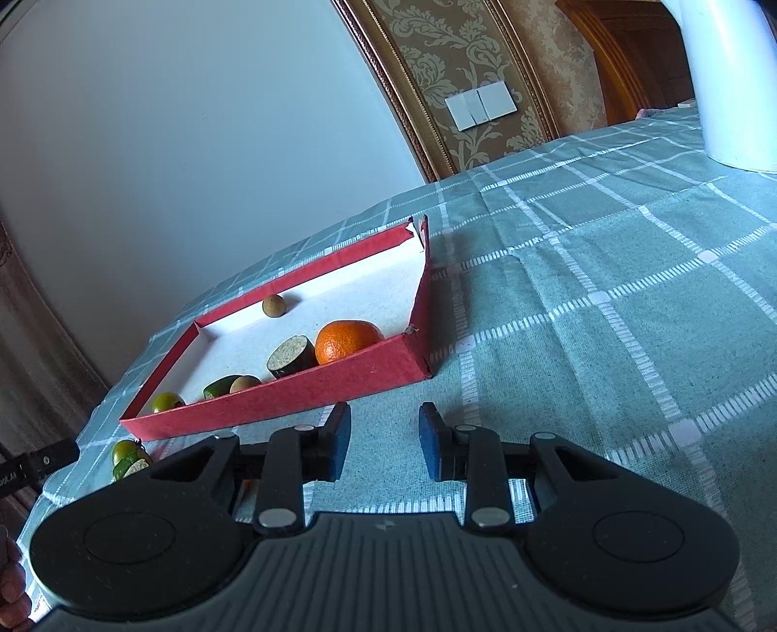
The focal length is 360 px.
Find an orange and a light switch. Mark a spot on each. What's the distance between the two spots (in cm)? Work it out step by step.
Orange: pixel (341, 339), depth: about 20.9 cm
Light switch: pixel (495, 95), depth: about 73.6 cm
Offset across the image: about 64.3 cm
Depth offset = 73.6 - 20.9 = 52.7 cm
Total distance = sqrt(offset across the image^2 + depth offset^2) = sqrt(64.3^2 + 52.7^2) = 83.1 cm
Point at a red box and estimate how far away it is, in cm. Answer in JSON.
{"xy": [376, 262], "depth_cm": 36.3}
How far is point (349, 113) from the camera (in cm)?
78.1
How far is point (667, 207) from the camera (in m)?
0.226
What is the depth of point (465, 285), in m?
0.272
